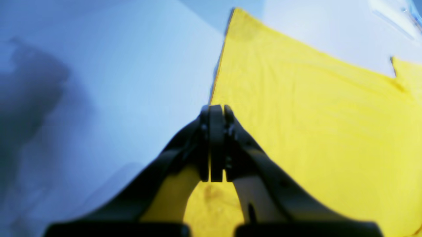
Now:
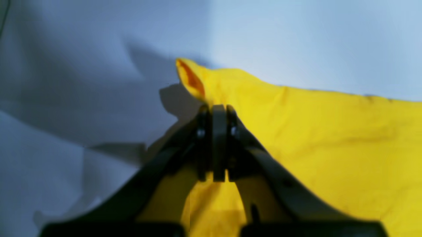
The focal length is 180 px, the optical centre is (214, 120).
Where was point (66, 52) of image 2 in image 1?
out of view
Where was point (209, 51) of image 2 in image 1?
[264, 11]
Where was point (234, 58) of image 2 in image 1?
[273, 16]
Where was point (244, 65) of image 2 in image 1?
[277, 20]
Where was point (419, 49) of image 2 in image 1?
[352, 40]
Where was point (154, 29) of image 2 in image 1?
out of view
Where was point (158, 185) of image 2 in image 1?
on the gripper
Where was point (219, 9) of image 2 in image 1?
out of view
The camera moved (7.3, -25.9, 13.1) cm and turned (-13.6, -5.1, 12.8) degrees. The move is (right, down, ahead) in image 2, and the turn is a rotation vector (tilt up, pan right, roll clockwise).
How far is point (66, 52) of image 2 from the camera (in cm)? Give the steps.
Same point in image 1: out of view, so can't triangulate
Estimated depth ~ 15.0 cm
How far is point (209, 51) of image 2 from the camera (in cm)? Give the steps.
Same point in image 1: (264, 11)
Lens distortion: small
Corrected for the turn = (264, 11) rotated by (13.6, 5.1, -12.8) degrees = (257, -76)
Disparity in y = -76 - 51 = -127 px
Pixels from centre = -76 - 120 = -196 px
Depth = (focal length * move down - pixels from centre * move ahead) / disparity = (180 * (-25.9) - (-196) * 13.1) / (-127) = (-4662 - (-2567.6)) / (-127) = -2094.4 / (-127) = 16.5 cm
